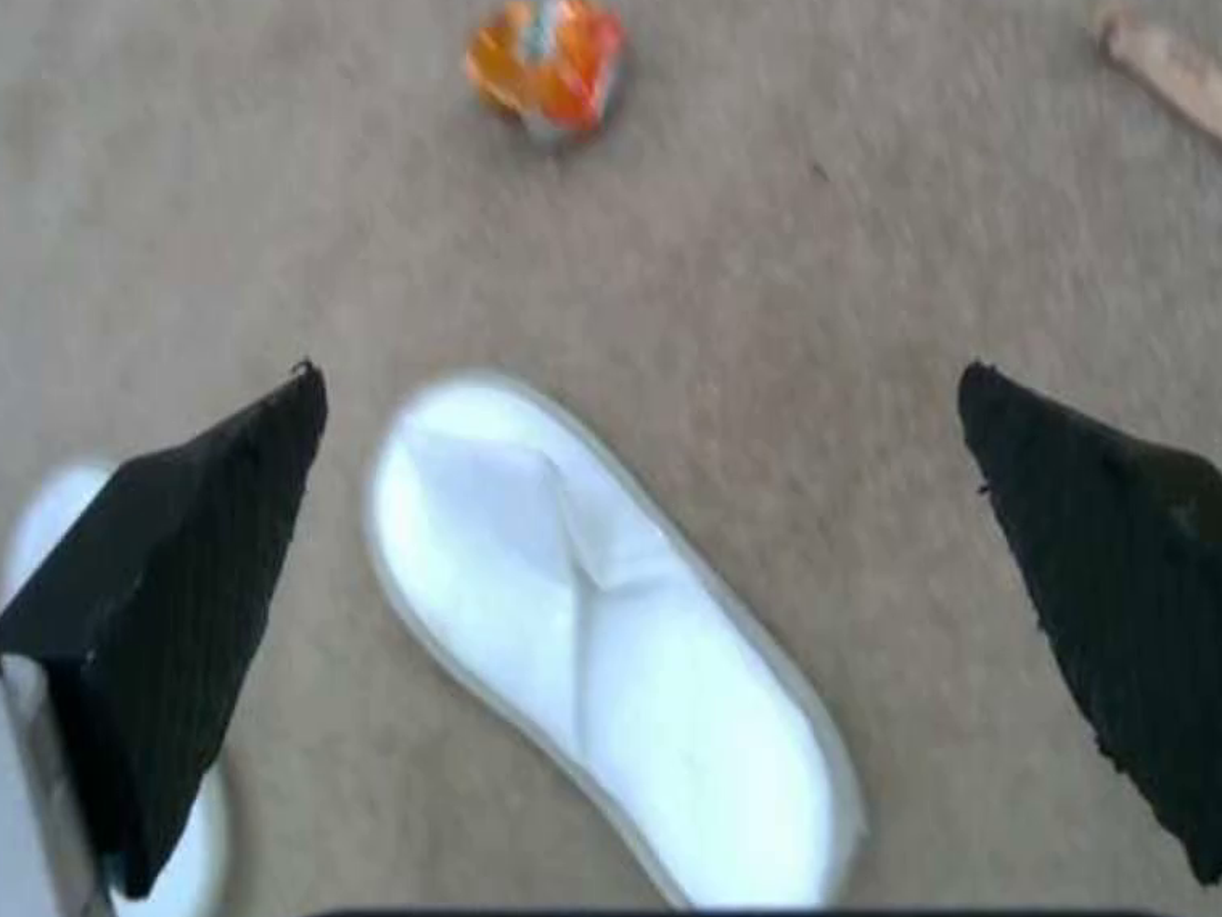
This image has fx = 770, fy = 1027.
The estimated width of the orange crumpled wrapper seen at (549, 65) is 89 mm.
